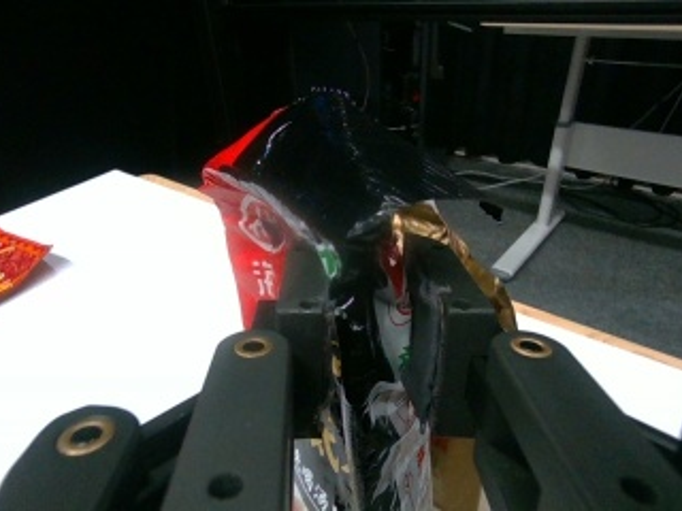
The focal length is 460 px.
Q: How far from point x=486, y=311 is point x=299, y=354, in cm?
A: 3.2
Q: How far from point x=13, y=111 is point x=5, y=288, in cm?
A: 88.8
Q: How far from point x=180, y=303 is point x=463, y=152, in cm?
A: 207.7
